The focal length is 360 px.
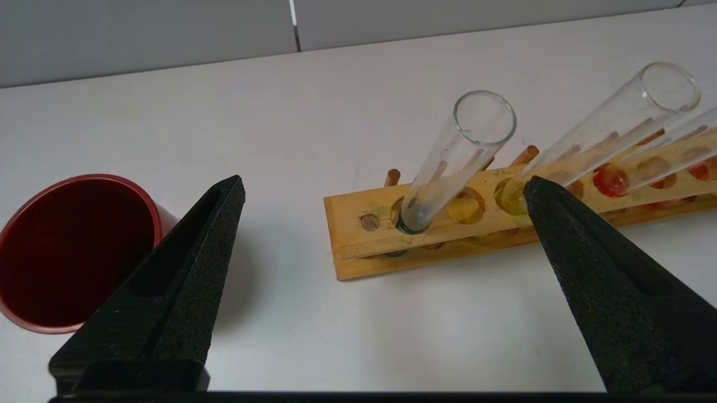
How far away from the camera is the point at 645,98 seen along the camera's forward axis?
4.19 inches

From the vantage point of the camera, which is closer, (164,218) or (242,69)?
(164,218)

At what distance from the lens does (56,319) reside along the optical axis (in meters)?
0.18

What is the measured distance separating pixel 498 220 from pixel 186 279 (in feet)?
0.55

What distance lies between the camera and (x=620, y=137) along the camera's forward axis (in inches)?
4.77

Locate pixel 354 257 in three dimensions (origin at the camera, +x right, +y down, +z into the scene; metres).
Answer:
(0.000, 0.031, 0.190)

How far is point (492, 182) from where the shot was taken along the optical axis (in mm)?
206

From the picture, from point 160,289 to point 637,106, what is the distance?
141 mm

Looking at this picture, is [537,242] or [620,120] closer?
[620,120]

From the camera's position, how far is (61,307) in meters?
0.20

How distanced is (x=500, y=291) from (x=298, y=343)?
0.507 feet

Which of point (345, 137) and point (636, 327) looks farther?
point (345, 137)

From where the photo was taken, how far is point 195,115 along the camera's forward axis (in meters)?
0.32

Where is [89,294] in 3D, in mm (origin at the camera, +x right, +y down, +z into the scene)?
(-171, 61, 230)

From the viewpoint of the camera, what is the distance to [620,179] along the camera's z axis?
0.20m

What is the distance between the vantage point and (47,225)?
0.20 metres

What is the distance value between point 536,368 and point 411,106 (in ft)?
0.76
